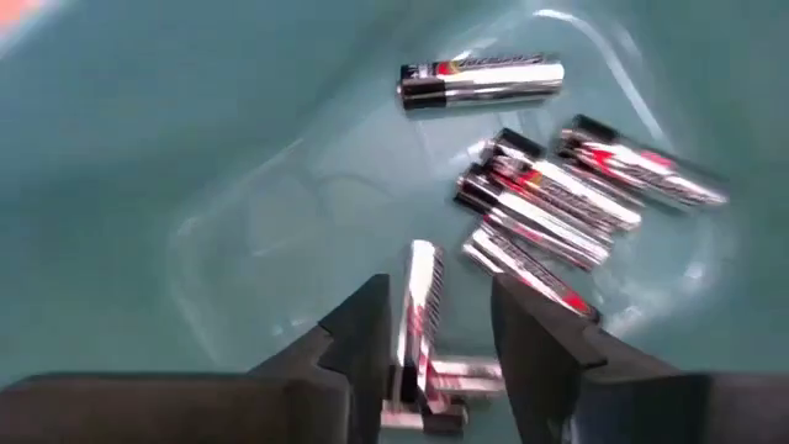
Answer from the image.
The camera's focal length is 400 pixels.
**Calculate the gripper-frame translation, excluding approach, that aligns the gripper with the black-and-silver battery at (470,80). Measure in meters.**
Right by 0.012 m, up by 0.054 m.

